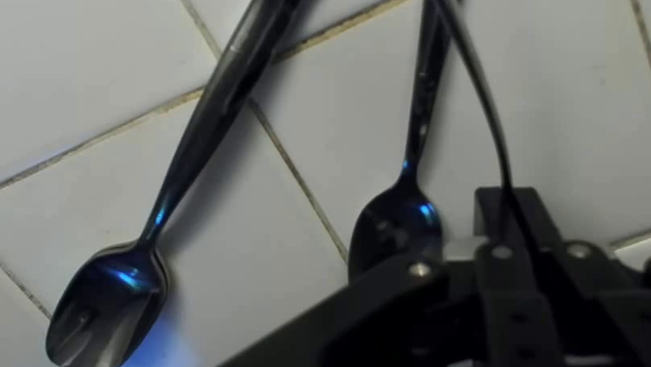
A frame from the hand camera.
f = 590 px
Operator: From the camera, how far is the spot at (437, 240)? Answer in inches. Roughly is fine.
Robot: I'd say 7 in.
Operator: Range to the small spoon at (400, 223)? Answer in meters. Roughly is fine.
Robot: Roughly 0.18 m from the viewpoint.
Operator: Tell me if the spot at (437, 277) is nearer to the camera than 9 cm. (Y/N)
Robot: N
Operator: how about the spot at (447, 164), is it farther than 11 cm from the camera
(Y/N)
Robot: Y
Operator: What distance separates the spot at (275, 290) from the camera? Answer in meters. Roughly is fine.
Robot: Estimated at 0.21 m.
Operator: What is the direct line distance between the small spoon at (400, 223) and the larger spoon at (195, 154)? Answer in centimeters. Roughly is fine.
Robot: Looks like 6 cm.
